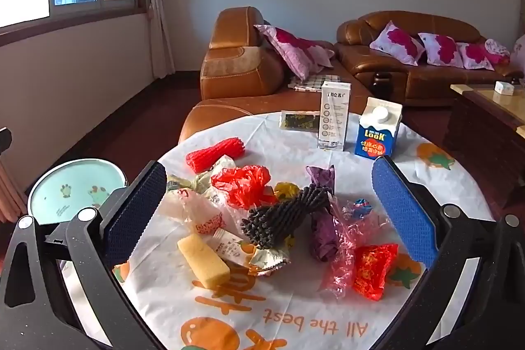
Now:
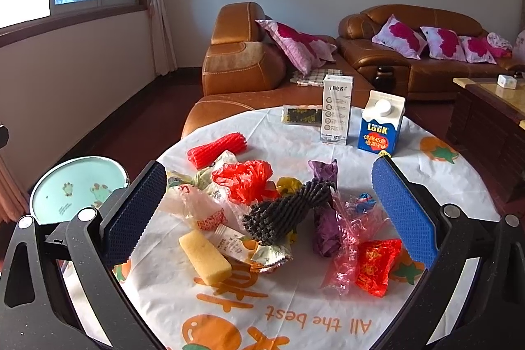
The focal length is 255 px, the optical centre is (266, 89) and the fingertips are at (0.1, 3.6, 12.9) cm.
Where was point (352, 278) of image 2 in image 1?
[349, 281]
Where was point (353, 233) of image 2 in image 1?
[349, 238]
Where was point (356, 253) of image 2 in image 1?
[353, 257]
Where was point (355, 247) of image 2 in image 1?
[351, 251]
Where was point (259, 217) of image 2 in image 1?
[257, 221]
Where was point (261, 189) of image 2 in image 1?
[260, 194]
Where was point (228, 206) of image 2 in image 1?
[227, 210]
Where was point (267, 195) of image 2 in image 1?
[265, 200]
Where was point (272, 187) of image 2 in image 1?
[270, 192]
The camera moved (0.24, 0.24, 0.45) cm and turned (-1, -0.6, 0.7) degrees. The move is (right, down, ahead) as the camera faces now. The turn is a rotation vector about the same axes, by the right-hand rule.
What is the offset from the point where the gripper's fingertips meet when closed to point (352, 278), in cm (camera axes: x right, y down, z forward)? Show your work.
In image 1: (349, 281)
Lens distortion: too large to triangulate
Depth by eye ≈ 17.7 cm
Right of the camera ≈ 8.0 cm
Down from the camera ≈ 17.5 cm
Offset = (right, down, depth) - fingertips = (8.0, 17.5, 17.7) - (0.1, 3.6, 12.9) = (7.9, 13.9, 4.8) cm
Would the fingertips close on that exact spot? no
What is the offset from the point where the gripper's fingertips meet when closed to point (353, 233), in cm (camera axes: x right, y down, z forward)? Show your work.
In image 1: (349, 238)
Lens distortion: too large to triangulate
Depth by eye ≈ 23.5 cm
Right of the camera ≈ 9.5 cm
Down from the camera ≈ 15.9 cm
Offset = (right, down, depth) - fingertips = (9.5, 15.9, 23.5) - (0.1, 3.6, 12.9) = (9.4, 12.3, 10.6) cm
Would the fingertips close on that exact spot? no
